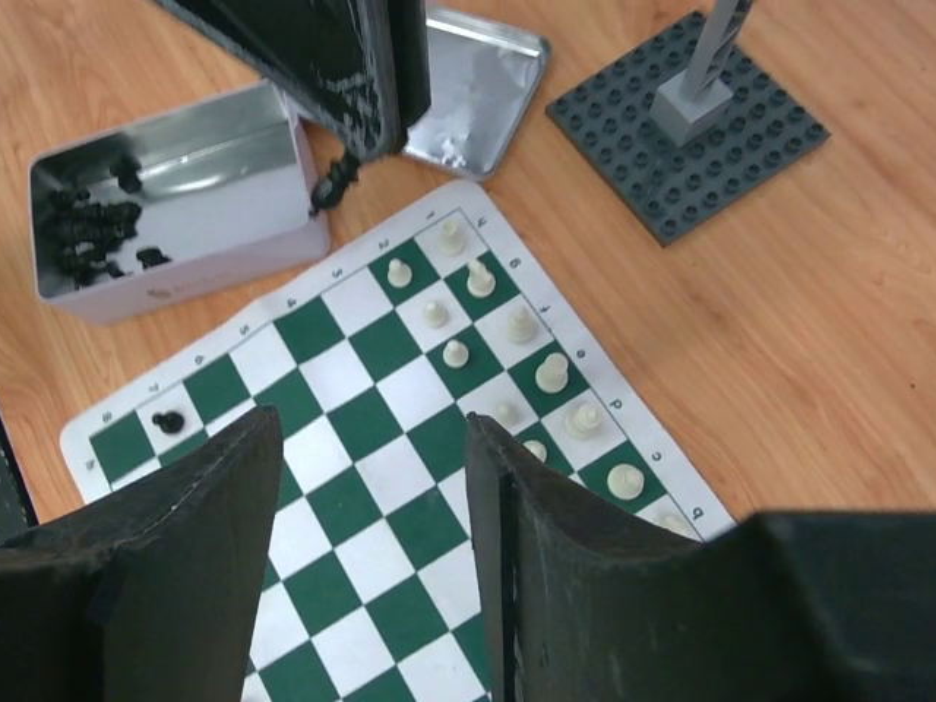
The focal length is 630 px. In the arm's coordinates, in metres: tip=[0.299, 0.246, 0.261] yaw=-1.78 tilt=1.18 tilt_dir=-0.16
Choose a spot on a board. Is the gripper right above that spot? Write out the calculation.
Board: at (326, 351)
Spot straight below the gripper: (439, 497)
Gap right in the image ≈ -0.072 m
Gap up in the image ≈ 0.094 m
Image right, in the arm's axes = (cos(yaw), sin(yaw)) = (cos(-1.78), sin(-1.78)) = (-0.208, -0.978)
Image up, in the arm's axes = (-sin(yaw), cos(yaw)) = (0.978, -0.208)
Move = gap right * image right + gap up * image up = -0.072 * (-0.208, -0.978) + 0.094 * (0.978, -0.208) = (0.107, 0.051) m
New position = tip + move = (0.299, 0.246) + (0.107, 0.051) = (0.406, 0.297) m
Distance to move = sqrt(0.107^2 + 0.051^2) = 0.119 m
Lined up (within 0.02 m)? 0.119 >= 0.02, so no
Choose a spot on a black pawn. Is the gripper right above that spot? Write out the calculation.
Black pawn: at (167, 420)
Spot straight below the gripper: (439, 497)
Gap right in the image ≈ -0.178 m
Gap up in the image ≈ 0.050 m
Image right, in the arm's axes = (cos(yaw), sin(yaw)) = (cos(-1.78), sin(-1.78)) = (-0.208, -0.978)
Image up, in the arm's axes = (-sin(yaw), cos(yaw)) = (0.978, -0.208)
Move = gap right * image right + gap up * image up = -0.178 * (-0.208, -0.978) + 0.050 * (0.978, -0.208) = (0.086, 0.164) m
New position = tip + move = (0.299, 0.246) + (0.086, 0.164) = (0.385, 0.410) m
Distance to move = sqrt(0.086^2 + 0.164^2) = 0.185 m
Lined up (within 0.02 m)? 0.185 >= 0.02, so no
